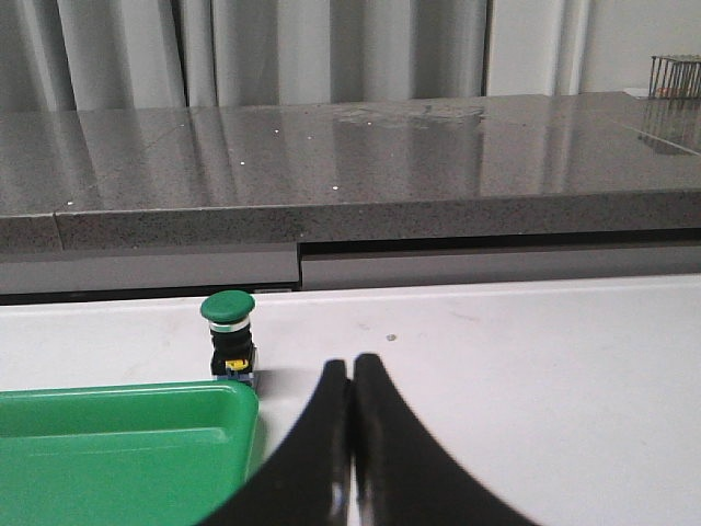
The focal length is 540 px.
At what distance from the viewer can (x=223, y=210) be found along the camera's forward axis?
51.3cm

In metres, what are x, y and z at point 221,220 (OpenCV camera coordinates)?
(-0.120, -0.028, 0.517)

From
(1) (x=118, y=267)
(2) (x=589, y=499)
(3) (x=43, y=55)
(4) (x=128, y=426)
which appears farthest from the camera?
(3) (x=43, y=55)

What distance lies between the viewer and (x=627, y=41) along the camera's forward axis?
1.07m

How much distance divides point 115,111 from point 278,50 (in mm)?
345

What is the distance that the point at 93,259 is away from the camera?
0.54 metres

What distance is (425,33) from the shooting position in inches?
42.41

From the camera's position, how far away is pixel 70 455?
1.191 feet

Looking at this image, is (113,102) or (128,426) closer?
(128,426)

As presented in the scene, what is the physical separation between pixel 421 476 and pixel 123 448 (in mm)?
353

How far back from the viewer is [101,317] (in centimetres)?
52.8

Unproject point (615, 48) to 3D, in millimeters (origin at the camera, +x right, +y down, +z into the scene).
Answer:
(527, -397, 1071)

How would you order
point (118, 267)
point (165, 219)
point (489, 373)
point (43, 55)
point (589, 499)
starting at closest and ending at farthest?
point (589, 499) → point (489, 373) → point (165, 219) → point (118, 267) → point (43, 55)

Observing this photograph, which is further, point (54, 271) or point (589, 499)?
point (54, 271)

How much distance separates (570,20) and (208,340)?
0.94m

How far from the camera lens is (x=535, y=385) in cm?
41.4

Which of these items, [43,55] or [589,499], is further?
[43,55]

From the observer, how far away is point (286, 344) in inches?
18.63

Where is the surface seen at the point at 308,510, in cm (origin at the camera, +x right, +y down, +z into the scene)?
(-0.5, 3.0, 6.3)

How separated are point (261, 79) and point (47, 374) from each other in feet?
2.66

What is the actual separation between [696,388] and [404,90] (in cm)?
83.9

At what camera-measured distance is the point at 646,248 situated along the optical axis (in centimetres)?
55.6

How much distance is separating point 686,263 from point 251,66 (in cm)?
85.1
